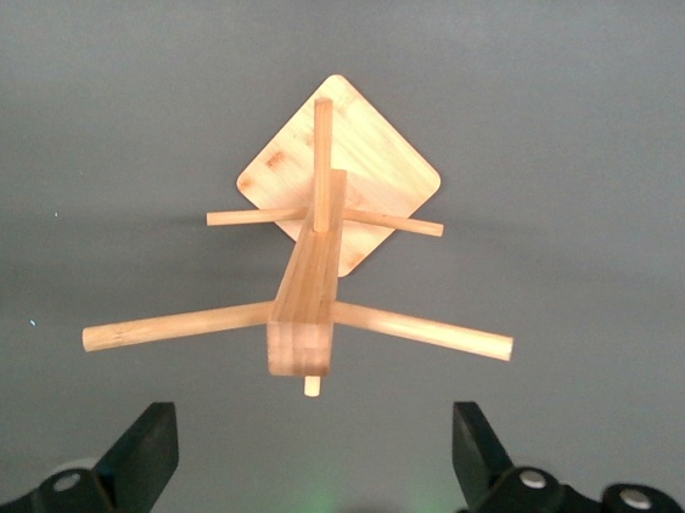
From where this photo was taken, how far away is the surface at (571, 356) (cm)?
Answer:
56.9 cm from the camera.
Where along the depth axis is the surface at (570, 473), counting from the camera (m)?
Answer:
I'd say 0.625 m.
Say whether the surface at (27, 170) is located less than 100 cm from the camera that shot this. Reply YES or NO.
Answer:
YES.
